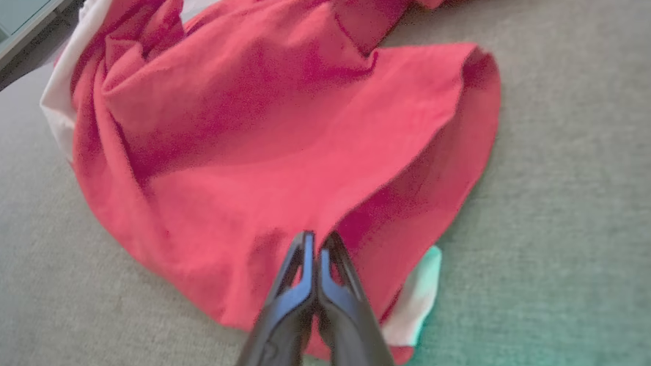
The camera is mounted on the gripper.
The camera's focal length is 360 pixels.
### Looking at this photo, what's the depth of the surface at [498, 132]? A rough figure will do. Tell me briefly.
129 millimeters.

### Looking at this photo, is the surface at [455, 153] or the surface at [293, 36] farther from where the picture was taken? Tell me briefly.
That's the surface at [293, 36].

### For this photo, is the surface at [101, 125] or the surface at [0, 212] closer to the camera? Tell me briefly.
The surface at [101, 125] is nearer.

### How far is the surface at [166, 244] from me, looking through this camera? A rough figure will do. Tell me briefly.
Estimated at 127 millimeters.

### At what distance from the camera does the surface at [94, 319] appear? A rough figure will do. Tell me briefly.
Depth: 140 millimeters.

